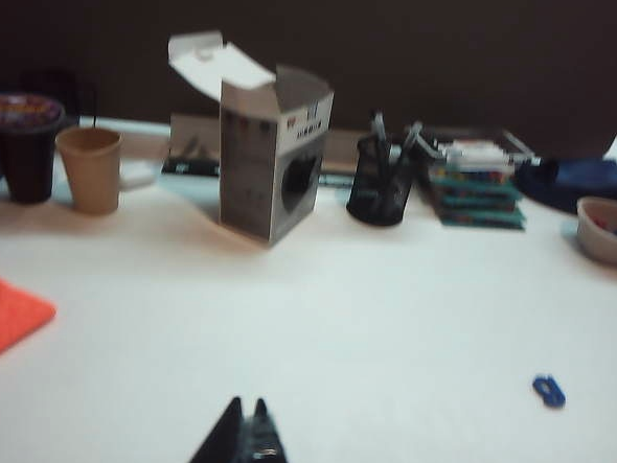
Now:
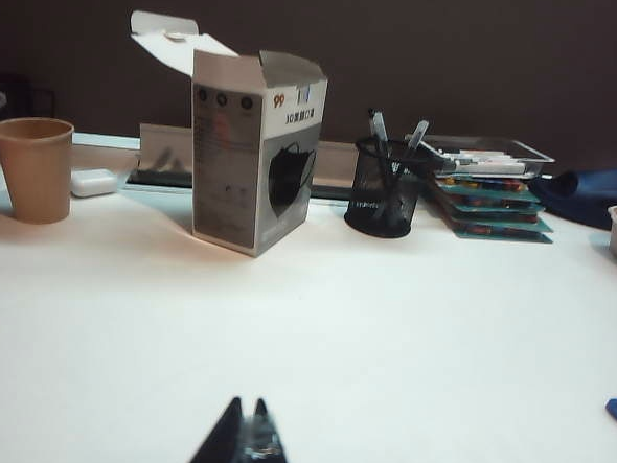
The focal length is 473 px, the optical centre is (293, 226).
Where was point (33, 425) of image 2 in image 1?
[118, 384]
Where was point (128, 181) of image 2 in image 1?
[163, 170]
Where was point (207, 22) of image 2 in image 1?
[229, 24]
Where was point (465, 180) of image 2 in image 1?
[454, 173]
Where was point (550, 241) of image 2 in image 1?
[524, 230]
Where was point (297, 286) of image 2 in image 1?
[304, 274]
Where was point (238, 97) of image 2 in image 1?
[258, 121]
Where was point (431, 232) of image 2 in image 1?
[421, 219]
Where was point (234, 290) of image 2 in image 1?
[254, 277]
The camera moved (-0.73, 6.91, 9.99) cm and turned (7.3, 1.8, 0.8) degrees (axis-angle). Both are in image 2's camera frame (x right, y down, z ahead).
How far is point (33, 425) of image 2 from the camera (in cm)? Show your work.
Match in image 1: (118, 384)
Lens distortion: small
With the camera's turn undone = (118, 384) rotated by (-7.3, -1.8, -0.8) degrees = (94, 460)
Parallax in x = 94 - 33 = 61 px
Pixels from centre = 94 - 293 = -199 px
Depth = (focal length · move right - pixels from centre · move ahead) / parallax = (473 · (-0.73) - (-199) · 9.99) / 61 = (-345.29 - (-1988.01)) / 61 = 1642.72 / 61 = 26.9 cm
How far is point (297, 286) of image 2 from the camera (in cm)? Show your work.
Match in image 1: (304, 274)
Lens distortion: small
With the camera's turn undone = (304, 274) rotated by (-7.3, -1.8, -0.8) degrees = (290, 336)
Parallax in y = 336 - 286 = 50 px
Pixels from centre = 336 - 226 = 110 px
Depth = (focal length · move down - pixels from centre · move ahead) / parallax = (473 · 6.91 - 110 · 9.99) / 50 = (3268.43 - 1098.9) / 50 = 2169.53 / 50 = 43.4 cm
